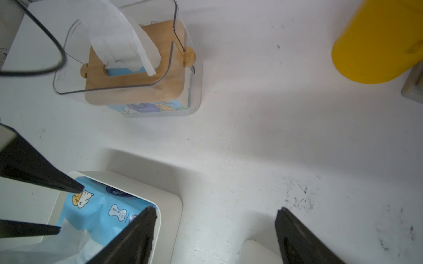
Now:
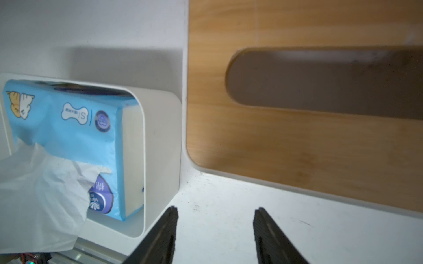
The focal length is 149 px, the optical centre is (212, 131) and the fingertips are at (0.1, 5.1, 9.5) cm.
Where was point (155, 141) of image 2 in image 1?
[162, 237]
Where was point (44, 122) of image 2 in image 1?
[95, 214]
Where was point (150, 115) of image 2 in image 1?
[163, 220]
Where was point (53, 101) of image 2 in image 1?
[106, 201]
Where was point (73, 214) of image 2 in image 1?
out of view
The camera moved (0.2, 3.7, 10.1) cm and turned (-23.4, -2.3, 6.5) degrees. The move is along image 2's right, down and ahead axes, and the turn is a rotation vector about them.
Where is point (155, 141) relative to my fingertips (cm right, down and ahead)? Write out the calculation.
In image 1: (162, 237)
Lens distortion: small
Without the rotation = (162, 237) rotated by (23.4, 2.3, -6.5) degrees = (183, 166)
Disparity in x = 183 - 155 = 28 px
Pixels from centre = 183 - 212 = -29 px
Depth = (focal length * move right - pixels from centre * move ahead) / disparity = (149 * 0.2 - (-29) * 10.1) / 28 = (29.8 - (-292.9)) / 28 = 322.7 / 28 = 11.5 cm
Right of the camera = (x - centre x) * depth / focal length = (155 - 212) * 11.5 / 149 = -4.4 cm
Down from the camera = (y - centre y) * depth / focal length = (141 - 131) * 11.5 / 149 = 0.8 cm
From the fingertips = (right, down, depth) - fingertips = (-4.4, 0.8, 11.5) - (0.1, 5.1, 9.5) = (-4.5, -4.3, 2.0) cm
Between the fingers? no
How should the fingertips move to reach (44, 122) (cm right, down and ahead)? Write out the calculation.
In image 1: (95, 214)
Lens distortion: small
Without the rotation = (95, 214) rotated by (23.4, 2.3, -6.5) degrees = (124, 155)
Disparity in x = 124 - 44 = 80 px
Pixels from centre = 124 - 212 = -88 px
Depth = (focal length * move right - pixels from centre * move ahead) / disparity = (149 * 0.2 - (-88) * 10.1) / 80 = (29.8 - (-888.8)) / 80 = 918.6 / 80 = 11.5 cm
Right of the camera = (x - centre x) * depth / focal length = (44 - 212) * 11.5 / 149 = -13.0 cm
Down from the camera = (y - centre y) * depth / focal length = (122 - 131) * 11.5 / 149 = -0.7 cm
From the fingertips = (right, down, depth) - fingertips = (-13.0, -0.7, 11.5) - (0.1, 5.1, 9.5) = (-13.1, -5.8, 2.0) cm
Between the fingers? no
